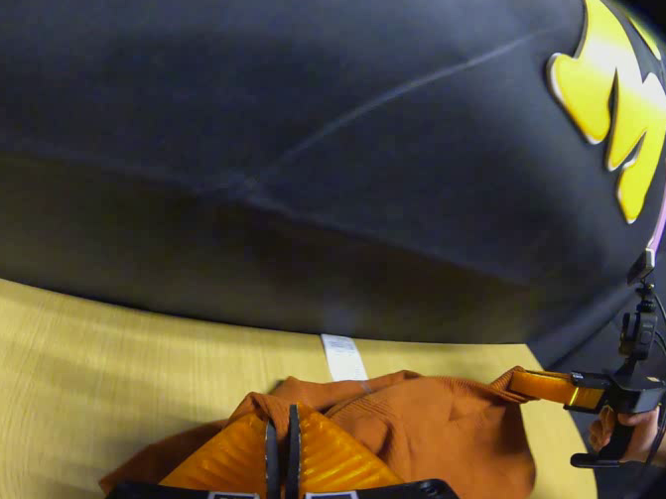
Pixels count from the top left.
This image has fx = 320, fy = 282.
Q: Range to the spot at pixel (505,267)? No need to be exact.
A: Measured from the camera, the spot at pixel (505,267) is 27 cm away.
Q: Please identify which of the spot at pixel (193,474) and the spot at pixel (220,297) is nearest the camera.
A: Of the spot at pixel (193,474) and the spot at pixel (220,297), the lower depth value goes to the spot at pixel (193,474).
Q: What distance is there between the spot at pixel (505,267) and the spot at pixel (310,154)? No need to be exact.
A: Measured in 3D, the distance from the spot at pixel (505,267) to the spot at pixel (310,154) is 23 cm.
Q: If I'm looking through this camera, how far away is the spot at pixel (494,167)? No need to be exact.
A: The spot at pixel (494,167) appears at a camera distance of 18 cm.
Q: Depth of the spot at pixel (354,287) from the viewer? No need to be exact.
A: The distance between the camera and the spot at pixel (354,287) comes out to 24 cm.
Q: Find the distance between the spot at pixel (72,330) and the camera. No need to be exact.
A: From the lens, the spot at pixel (72,330) is about 18 cm away.
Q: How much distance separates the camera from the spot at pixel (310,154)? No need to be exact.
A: From where the picture was taken, the spot at pixel (310,154) is about 15 cm away.
